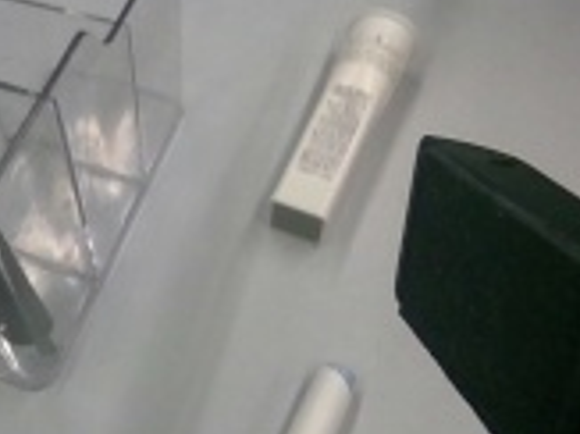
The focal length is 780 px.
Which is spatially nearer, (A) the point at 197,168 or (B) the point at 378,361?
(B) the point at 378,361

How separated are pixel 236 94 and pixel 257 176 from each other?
39 mm

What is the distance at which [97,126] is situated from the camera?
208 mm

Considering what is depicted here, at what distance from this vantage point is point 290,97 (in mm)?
306

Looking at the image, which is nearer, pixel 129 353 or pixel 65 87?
pixel 65 87

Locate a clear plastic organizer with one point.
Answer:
(72, 65)

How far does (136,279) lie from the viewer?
261 millimetres

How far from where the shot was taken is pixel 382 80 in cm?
28.4

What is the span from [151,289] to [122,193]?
35 mm

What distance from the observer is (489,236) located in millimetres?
95

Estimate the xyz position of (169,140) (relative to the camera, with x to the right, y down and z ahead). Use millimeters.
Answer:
(-46, -29, 291)

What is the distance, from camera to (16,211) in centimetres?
17.0

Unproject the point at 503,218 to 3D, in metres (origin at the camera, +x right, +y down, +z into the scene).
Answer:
(0.023, 0.000, 0.092)

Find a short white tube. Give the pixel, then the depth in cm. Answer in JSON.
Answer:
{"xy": [346, 119], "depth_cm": 27.4}

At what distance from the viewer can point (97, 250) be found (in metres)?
0.243

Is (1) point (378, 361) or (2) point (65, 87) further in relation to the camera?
(1) point (378, 361)

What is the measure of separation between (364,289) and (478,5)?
0.139 metres

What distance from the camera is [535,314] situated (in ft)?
0.289

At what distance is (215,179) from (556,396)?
0.683 ft
